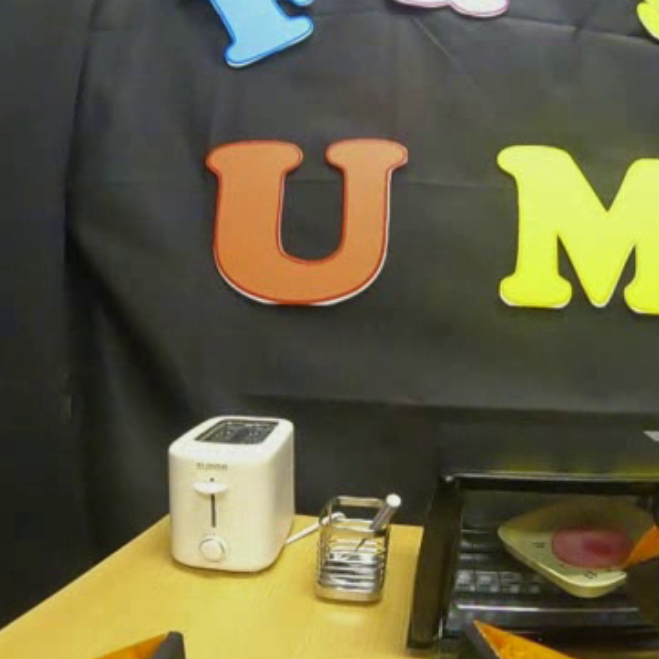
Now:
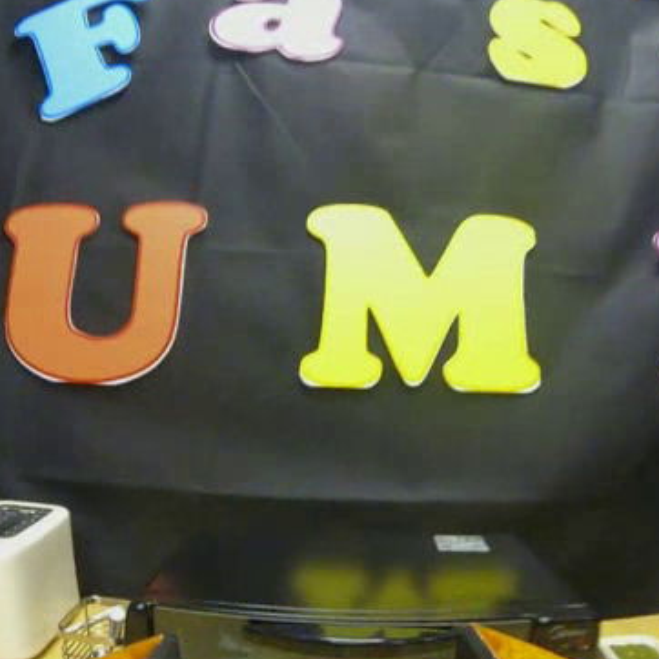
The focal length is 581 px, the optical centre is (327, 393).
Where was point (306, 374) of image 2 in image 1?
[506, 294]
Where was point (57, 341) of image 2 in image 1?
[269, 265]
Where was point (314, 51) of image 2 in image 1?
[484, 8]
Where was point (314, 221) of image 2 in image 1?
[503, 158]
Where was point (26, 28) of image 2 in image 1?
out of view
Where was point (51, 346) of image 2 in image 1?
[264, 271]
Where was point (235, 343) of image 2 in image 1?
[438, 267]
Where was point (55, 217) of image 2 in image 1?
[258, 153]
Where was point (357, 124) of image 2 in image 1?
[531, 75]
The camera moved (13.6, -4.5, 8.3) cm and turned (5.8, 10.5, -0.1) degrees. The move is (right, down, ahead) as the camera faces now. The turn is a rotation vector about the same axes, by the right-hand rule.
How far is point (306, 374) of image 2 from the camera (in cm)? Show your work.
In image 1: (506, 294)
Lens distortion: too large to triangulate
Depth ≈ 76.1 cm
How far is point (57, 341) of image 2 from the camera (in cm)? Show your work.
In image 1: (269, 265)
Lens distortion: too large to triangulate
Depth ≈ 73.9 cm
